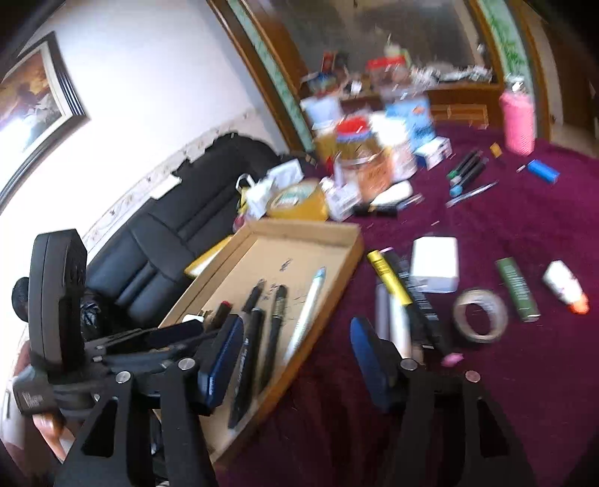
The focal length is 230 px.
Operator: The point at [186, 247] or the point at [356, 389], which one's closer?
Robot: The point at [356, 389].
Operator: Is the point at [111, 285] nearer the camera than the point at [243, 142], or is it the reverse?
Robot: The point at [111, 285].
Operator: Estimate the camera's range to the point at [385, 315]. A rough figure will do. Write numbers in words.
Robot: Two hundred fourteen millimetres.
Operator: Need depth of the point at [274, 222] from the camera. A rough figure will do. Write numbers in words.
Robot: Three hundred forty-seven millimetres.
